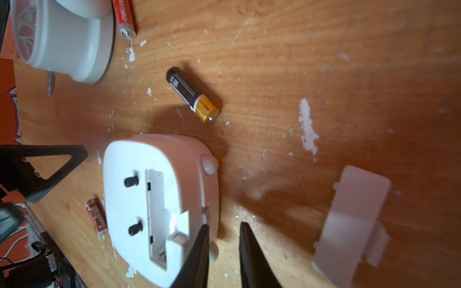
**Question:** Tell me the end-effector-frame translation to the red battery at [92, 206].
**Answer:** left 0.186 metres, down 0.088 metres, forward 0.097 metres

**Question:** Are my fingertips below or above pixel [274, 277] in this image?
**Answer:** above

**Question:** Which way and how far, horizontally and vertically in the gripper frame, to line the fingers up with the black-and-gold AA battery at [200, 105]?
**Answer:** left 0.017 metres, up 0.060 metres

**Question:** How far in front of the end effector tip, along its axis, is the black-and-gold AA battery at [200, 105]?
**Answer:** 0.042 metres

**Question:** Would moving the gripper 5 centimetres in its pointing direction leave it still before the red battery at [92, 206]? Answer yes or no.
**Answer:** yes

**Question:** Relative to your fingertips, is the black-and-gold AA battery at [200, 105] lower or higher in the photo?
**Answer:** higher

